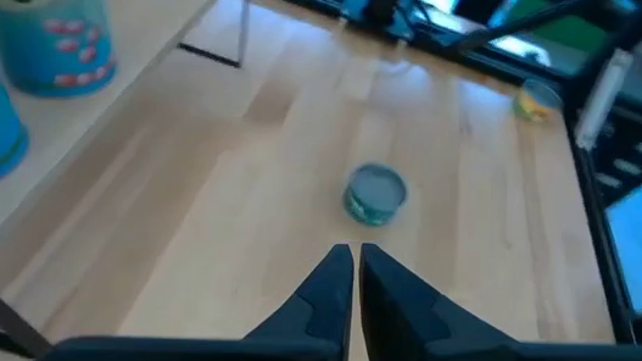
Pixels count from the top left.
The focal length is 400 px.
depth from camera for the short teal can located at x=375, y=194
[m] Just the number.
0.427

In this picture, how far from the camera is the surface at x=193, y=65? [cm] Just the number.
52.5

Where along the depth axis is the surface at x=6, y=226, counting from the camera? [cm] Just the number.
19.6

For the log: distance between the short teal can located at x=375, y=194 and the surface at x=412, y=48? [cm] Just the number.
37.0

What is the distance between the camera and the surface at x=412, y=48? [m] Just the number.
0.688

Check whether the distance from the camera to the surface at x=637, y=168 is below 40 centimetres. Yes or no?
No

